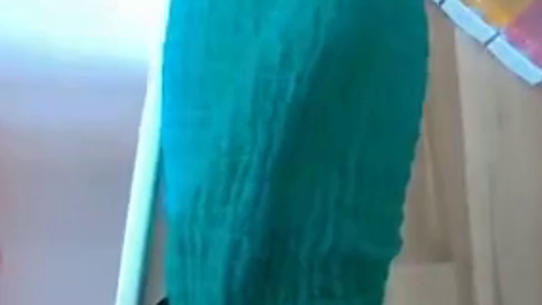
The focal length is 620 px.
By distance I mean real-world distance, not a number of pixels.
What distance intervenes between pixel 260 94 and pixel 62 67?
173 millimetres

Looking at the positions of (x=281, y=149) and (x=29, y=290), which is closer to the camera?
(x=281, y=149)

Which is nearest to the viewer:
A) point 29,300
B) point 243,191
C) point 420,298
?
point 243,191

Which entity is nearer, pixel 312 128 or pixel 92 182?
pixel 312 128

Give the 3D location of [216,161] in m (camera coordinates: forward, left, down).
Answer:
(0.073, 0.007, 0.001)

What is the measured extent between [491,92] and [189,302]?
0.28 meters

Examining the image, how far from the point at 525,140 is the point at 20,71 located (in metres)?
0.24

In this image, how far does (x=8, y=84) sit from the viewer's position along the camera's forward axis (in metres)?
0.23

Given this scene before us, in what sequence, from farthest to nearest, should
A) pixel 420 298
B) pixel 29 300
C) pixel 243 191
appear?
pixel 420 298 → pixel 29 300 → pixel 243 191

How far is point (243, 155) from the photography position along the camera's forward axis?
72 mm

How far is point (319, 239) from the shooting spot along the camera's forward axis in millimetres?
73

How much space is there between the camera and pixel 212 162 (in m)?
0.07

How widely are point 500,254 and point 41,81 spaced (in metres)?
0.23

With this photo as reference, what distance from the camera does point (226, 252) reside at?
0.07 m

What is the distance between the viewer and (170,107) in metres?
0.08

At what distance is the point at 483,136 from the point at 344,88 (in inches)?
10.27

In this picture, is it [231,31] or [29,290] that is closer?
[231,31]

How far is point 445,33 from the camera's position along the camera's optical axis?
0.33m

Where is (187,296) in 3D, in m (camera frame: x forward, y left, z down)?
(0.072, 0.010, 0.017)

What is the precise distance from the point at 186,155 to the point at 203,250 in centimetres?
1.2

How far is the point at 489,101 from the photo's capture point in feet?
1.06

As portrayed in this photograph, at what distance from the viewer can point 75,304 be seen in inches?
9.09

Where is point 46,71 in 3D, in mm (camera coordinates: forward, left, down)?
(226, 83, -30)
